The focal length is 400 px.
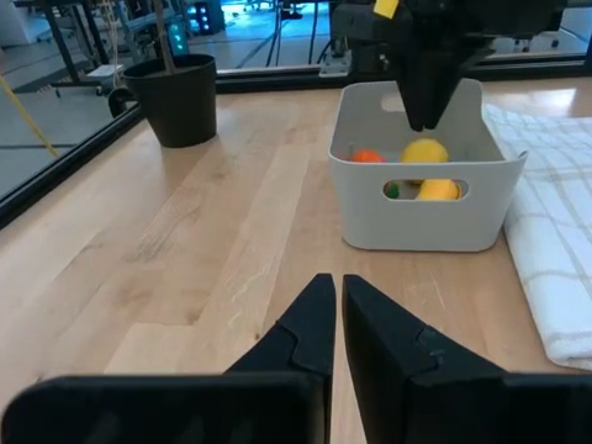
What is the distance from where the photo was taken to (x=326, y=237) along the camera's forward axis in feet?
1.141

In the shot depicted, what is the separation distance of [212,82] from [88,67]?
4324mm

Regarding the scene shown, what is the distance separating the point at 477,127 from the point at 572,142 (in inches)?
4.05

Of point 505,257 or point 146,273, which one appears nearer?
point 505,257

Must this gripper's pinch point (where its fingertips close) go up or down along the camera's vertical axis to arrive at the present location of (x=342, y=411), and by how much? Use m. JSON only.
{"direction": "down", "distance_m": 0.083}

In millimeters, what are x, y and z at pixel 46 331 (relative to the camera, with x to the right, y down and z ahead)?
(-180, 79, 288)

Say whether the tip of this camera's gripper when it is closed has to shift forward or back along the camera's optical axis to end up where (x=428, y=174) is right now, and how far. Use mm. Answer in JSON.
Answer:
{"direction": "forward", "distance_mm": 158}

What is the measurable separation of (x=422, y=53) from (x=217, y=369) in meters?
0.271

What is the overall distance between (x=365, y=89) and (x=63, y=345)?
0.362 meters

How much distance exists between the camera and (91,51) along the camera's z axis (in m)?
3.960

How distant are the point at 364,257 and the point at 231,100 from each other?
0.487 meters

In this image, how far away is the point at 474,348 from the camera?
238mm

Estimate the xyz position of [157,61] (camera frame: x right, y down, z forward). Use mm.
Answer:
(-190, -220, 550)

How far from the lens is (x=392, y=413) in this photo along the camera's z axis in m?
0.066

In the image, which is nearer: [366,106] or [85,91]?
[366,106]

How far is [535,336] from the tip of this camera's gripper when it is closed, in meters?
0.194

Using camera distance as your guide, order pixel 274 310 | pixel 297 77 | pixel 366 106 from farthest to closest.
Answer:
pixel 297 77, pixel 366 106, pixel 274 310

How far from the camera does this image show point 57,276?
34.1 centimetres

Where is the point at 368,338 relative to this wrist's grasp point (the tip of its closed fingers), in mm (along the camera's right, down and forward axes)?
(2, 3, -30)

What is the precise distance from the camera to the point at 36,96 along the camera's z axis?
4.188 metres

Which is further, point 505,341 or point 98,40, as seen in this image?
point 98,40

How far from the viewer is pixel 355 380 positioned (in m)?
0.090

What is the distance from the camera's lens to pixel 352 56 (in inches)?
27.65

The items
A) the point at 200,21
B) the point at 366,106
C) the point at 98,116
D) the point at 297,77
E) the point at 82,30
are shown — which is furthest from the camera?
the point at 200,21

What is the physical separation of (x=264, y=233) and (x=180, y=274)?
8.1cm

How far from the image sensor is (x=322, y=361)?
0.062 m

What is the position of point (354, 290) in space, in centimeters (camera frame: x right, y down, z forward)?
(1.4, 1.6, 9.4)
